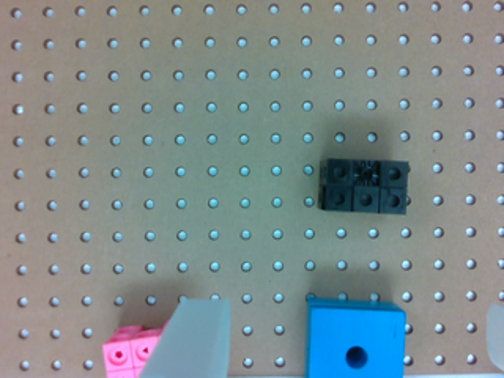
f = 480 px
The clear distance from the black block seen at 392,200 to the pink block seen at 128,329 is 19.9 centimetres.
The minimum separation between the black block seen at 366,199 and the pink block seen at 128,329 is 18.3 centimetres.
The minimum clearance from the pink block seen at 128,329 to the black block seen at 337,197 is 16.6 centimetres.
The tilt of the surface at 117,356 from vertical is 87°.
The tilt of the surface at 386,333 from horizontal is 1°.
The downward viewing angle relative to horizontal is 89°.
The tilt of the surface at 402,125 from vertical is 90°.
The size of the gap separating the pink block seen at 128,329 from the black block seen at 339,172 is 17.6 centimetres.
